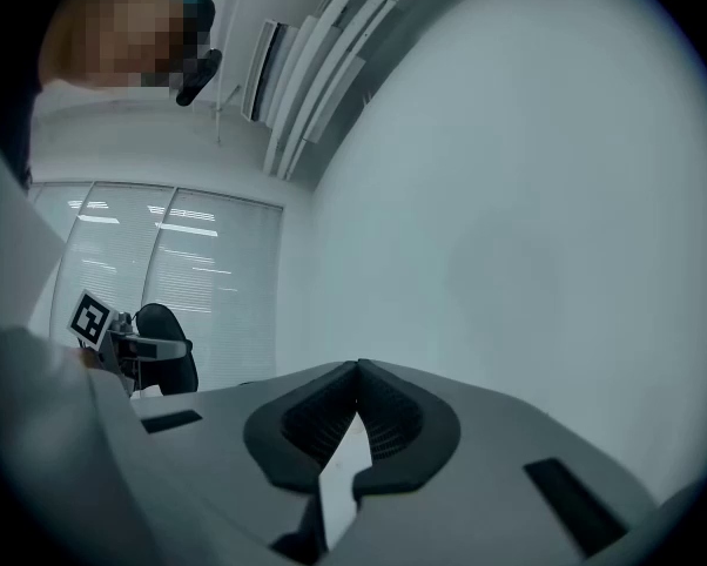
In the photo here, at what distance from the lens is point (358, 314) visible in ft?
2.667

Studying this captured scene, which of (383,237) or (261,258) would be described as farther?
(261,258)

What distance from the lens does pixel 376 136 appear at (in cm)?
81.4

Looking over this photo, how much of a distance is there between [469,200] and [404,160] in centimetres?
37.3

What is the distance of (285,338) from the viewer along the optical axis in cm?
142.7

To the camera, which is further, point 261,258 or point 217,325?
point 261,258

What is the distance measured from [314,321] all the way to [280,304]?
0.386m

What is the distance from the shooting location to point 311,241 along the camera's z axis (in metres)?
1.619

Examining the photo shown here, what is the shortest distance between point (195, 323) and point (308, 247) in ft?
3.934

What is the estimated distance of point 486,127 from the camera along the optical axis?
31.8cm

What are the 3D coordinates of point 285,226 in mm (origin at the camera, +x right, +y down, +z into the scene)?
(-680, -566, 1667)

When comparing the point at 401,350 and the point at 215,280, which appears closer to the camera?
the point at 401,350

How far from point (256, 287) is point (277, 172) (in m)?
1.286

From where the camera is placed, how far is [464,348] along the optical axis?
387mm

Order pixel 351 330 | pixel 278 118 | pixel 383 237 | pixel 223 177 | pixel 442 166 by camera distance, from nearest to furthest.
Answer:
pixel 442 166 < pixel 383 237 < pixel 351 330 < pixel 278 118 < pixel 223 177

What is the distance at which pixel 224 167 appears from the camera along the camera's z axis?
143.1 centimetres

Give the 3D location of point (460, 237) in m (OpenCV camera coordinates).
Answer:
(0.285, -0.118, 0.417)

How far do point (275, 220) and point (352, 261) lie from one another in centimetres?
119.6

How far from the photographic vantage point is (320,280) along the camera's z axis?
128.9 cm

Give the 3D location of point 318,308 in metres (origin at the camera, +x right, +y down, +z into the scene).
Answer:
(-0.248, 0.182, 1.255)

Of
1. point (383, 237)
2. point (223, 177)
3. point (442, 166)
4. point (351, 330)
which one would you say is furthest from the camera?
point (223, 177)

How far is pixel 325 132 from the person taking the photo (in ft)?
5.208

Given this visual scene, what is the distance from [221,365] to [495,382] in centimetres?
163.9
